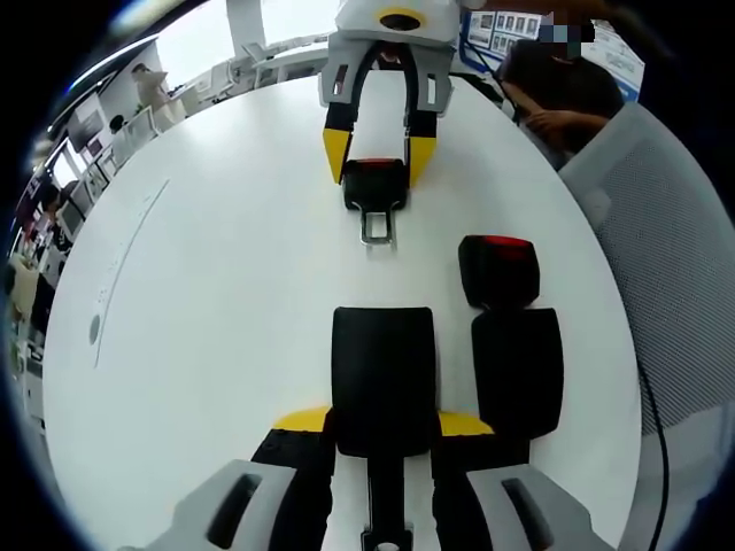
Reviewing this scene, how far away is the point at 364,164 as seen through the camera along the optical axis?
0.182 metres

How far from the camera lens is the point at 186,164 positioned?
0.246m

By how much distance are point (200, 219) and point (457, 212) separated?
0.248 metres

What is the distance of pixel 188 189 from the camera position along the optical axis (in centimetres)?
21.6

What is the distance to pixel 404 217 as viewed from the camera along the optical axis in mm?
186

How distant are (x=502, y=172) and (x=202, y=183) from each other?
353mm

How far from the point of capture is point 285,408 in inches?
4.99

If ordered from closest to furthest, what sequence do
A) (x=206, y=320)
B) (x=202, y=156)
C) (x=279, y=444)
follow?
(x=279, y=444), (x=206, y=320), (x=202, y=156)

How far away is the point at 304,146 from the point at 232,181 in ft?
0.302

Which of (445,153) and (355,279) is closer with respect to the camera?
(355,279)

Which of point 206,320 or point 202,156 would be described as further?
point 202,156

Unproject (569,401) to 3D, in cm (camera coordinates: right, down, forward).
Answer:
(14.0, 8.0, 12.4)

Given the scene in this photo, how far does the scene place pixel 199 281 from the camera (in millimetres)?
162

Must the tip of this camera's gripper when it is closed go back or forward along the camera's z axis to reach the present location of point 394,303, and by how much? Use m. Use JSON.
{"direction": "forward", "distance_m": 0.040}

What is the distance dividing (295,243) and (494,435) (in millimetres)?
174

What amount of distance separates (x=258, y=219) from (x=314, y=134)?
0.147 m

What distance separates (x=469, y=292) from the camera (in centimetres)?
14.8

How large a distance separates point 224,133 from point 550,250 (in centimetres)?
47.6

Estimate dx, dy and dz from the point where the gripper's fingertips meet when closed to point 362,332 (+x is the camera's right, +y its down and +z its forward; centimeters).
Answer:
(-1.1, -3.9, 0.0)

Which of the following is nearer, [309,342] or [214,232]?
[309,342]

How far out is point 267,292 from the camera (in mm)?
158

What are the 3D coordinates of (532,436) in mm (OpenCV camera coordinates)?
(88, 82, 100)

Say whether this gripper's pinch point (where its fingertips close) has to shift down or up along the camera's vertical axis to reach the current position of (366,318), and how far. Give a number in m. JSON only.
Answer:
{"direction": "up", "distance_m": 0.046}

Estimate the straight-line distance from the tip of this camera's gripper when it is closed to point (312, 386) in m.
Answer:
0.046

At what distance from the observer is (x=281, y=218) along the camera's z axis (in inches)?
7.35

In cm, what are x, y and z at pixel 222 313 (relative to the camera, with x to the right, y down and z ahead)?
(-11.4, 1.6, 15.1)

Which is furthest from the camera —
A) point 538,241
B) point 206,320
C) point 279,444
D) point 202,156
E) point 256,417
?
point 202,156
